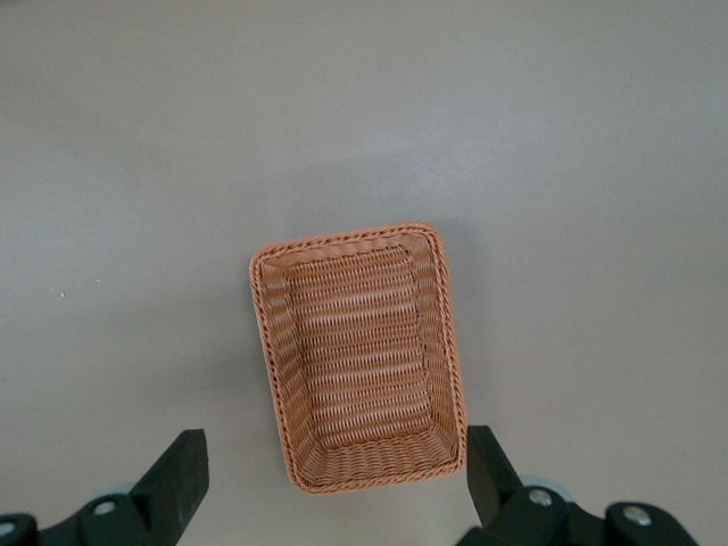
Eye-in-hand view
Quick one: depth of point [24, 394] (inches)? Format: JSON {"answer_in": 24}
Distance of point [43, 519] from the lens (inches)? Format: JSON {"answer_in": 25}
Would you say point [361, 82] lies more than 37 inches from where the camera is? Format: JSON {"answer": false}
